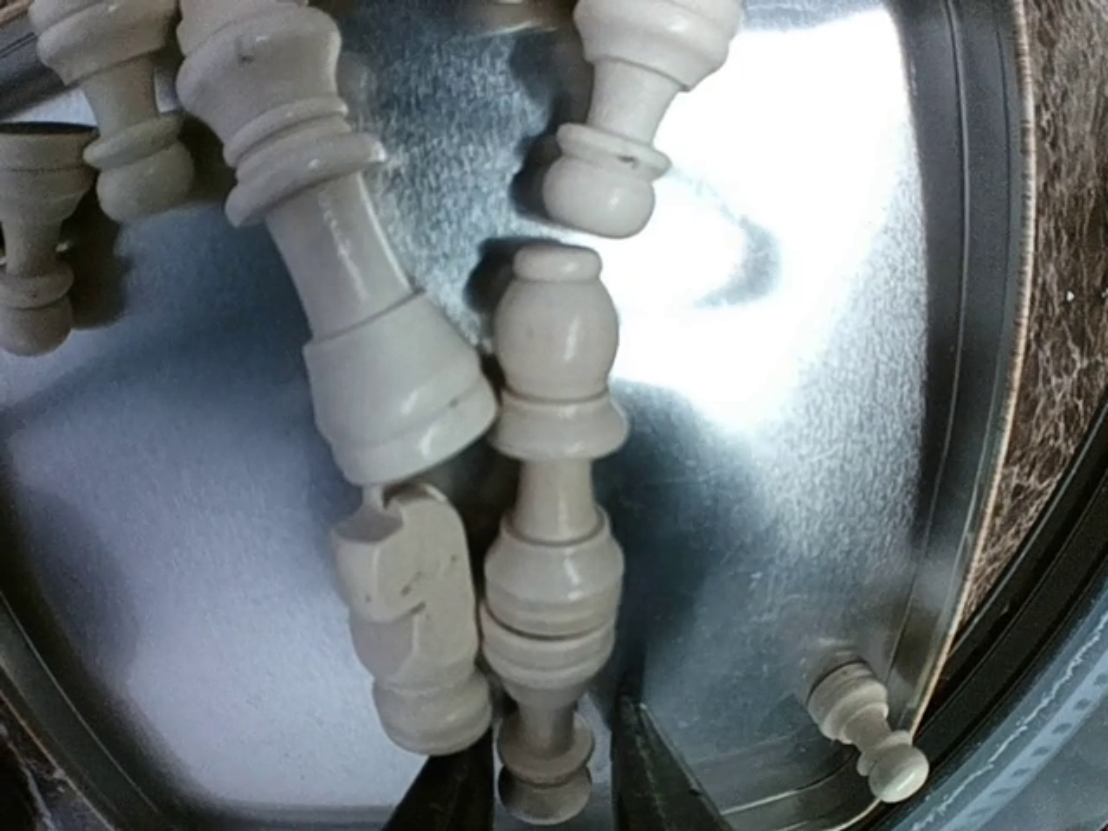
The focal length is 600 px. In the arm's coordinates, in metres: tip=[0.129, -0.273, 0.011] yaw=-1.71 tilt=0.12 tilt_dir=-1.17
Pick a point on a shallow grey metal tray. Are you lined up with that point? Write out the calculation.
Shallow grey metal tray: at (818, 293)
Going straight down, the gripper lands at: (553, 733)
Gap right in the image ≈ 0.035 m
Gap up in the image ≈ 0.074 m
Image right, in the arm's axes = (cos(yaw), sin(yaw)) = (cos(-1.71), sin(-1.71)) = (-0.139, -0.990)
Image up, in the arm's axes = (-sin(yaw), cos(yaw)) = (0.990, -0.139)
Move = gap right * image right + gap up * image up = 0.035 * (-0.139, -0.990) + 0.074 * (0.990, -0.139) = (0.068, -0.045) m
Target = tip + move = (0.129, -0.273) + (0.068, -0.045) = (0.197, -0.318) m
Distance to move = sqrt(0.068^2 + (-0.045)^2) = 0.082 m
Lined up (within 0.02 m)? 0.082 >= 0.02, so no
